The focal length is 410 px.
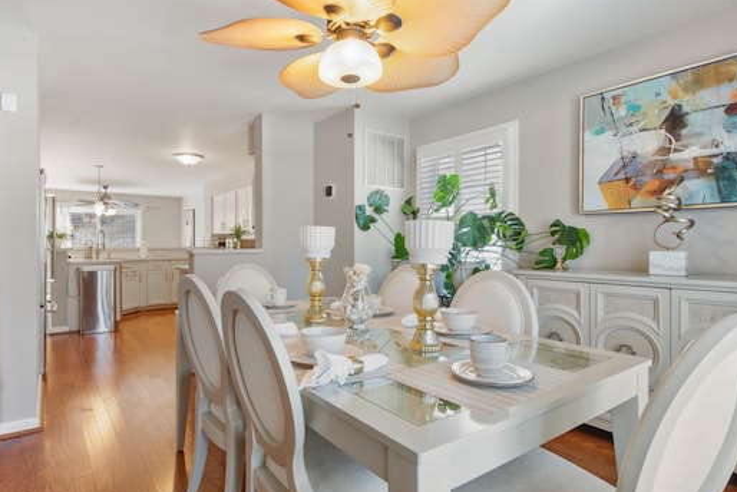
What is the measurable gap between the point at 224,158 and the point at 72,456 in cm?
467

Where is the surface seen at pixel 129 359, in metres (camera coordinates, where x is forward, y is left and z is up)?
(3.85, 2.38, -1.12)

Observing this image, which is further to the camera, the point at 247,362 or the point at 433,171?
the point at 433,171

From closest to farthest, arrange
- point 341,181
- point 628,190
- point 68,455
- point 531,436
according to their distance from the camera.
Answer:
point 531,436, point 68,455, point 628,190, point 341,181

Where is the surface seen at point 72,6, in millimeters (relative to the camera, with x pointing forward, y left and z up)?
(2023, 1574, 1271)

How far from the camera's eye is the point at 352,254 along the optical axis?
12.5 feet

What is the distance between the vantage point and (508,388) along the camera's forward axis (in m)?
1.14

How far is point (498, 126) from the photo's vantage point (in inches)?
134

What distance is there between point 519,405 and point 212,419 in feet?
4.01

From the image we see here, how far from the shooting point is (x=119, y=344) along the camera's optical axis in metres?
4.38

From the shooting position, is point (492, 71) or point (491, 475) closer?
point (491, 475)

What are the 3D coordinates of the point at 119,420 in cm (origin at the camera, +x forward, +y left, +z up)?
(247, 159, -112)

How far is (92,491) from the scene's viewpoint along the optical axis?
1738 millimetres

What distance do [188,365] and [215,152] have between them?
4181 mm

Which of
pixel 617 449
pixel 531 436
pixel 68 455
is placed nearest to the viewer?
pixel 531 436

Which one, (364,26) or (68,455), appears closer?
(364,26)

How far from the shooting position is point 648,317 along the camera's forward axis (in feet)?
7.43

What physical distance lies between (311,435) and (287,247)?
2.87 m

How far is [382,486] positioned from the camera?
3.81ft

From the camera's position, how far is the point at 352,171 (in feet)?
12.5

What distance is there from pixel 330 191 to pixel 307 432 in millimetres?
2967

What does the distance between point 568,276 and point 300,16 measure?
2176 millimetres

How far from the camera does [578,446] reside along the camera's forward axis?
95.7 inches
